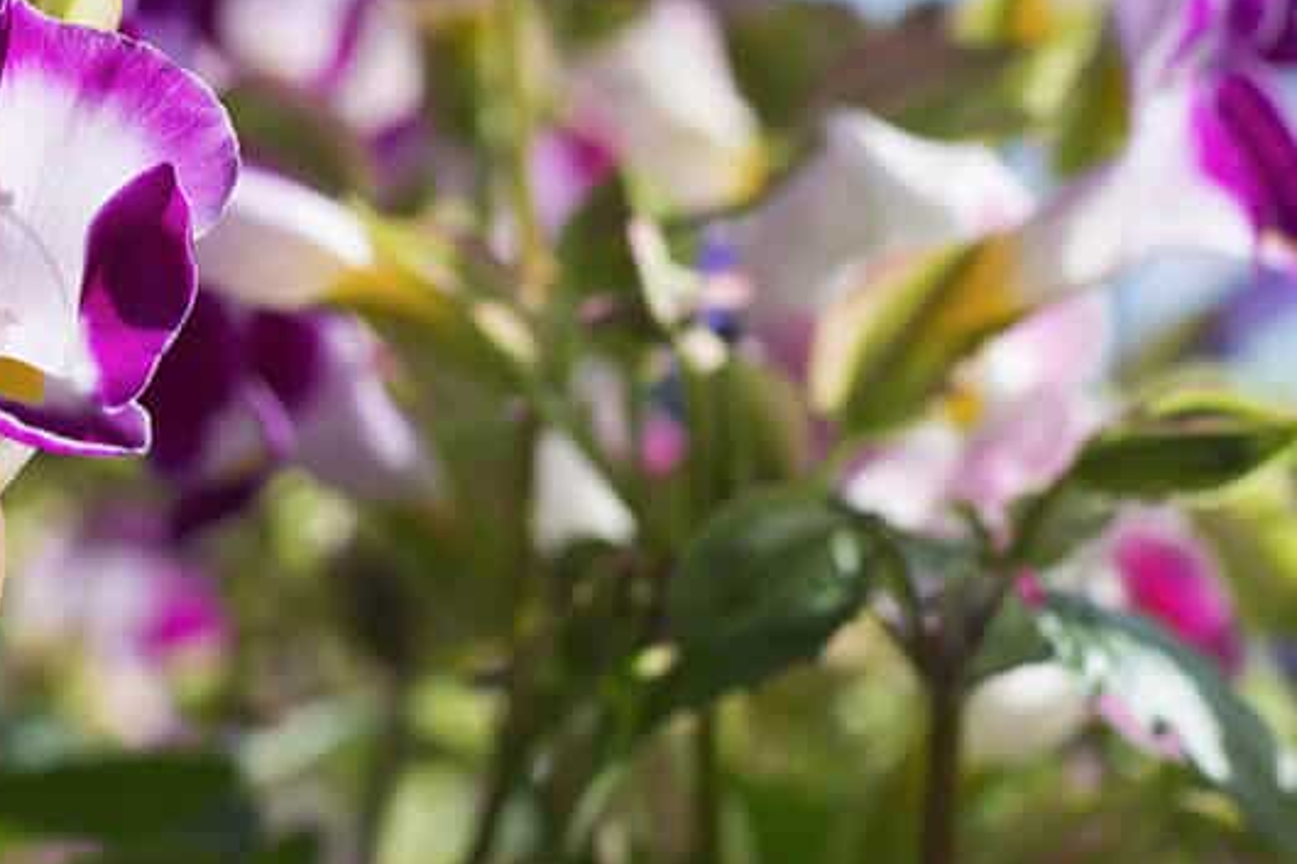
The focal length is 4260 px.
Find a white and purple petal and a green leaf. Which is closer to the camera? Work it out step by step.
White and purple petal: pixel (20, 211), depth: about 21.9 cm
Green leaf: pixel (757, 595), depth: about 26.2 cm
Comparison: 21.9 < 26.2
Answer: white and purple petal
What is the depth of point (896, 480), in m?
0.319
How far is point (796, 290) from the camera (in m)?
0.319
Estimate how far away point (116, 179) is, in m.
0.218
